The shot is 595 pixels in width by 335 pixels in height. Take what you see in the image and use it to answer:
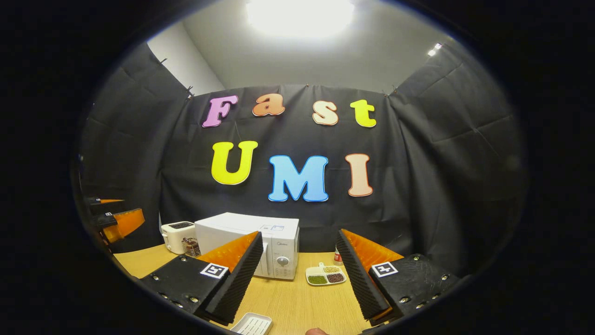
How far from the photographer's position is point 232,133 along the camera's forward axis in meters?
0.922

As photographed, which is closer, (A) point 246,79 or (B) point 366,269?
(B) point 366,269

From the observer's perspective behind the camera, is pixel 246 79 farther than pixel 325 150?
Yes

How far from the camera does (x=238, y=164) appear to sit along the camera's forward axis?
872 mm

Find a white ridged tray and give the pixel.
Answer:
(253, 324)

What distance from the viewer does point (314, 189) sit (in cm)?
84.1

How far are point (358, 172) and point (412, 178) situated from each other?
0.365m

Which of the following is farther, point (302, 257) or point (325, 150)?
point (325, 150)

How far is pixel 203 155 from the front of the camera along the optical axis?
87.3cm

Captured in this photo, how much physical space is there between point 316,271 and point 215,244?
16.35 inches

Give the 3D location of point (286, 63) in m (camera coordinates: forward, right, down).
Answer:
(1.740, -0.202, -1.888)

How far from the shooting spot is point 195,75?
140.1cm

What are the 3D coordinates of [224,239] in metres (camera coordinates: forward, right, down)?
(0.430, -0.267, 0.281)

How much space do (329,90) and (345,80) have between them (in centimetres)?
149.1

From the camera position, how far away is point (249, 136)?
0.918 metres

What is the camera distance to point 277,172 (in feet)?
2.838

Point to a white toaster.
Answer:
(176,235)

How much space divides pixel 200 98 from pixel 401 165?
176.1cm

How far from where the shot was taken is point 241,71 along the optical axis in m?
1.834
